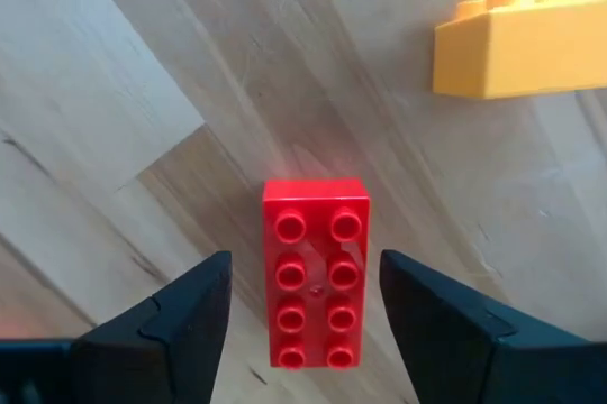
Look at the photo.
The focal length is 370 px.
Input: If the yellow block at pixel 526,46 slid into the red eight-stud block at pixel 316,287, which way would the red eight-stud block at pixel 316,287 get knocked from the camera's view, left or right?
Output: left
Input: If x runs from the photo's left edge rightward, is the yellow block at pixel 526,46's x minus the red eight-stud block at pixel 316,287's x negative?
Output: no
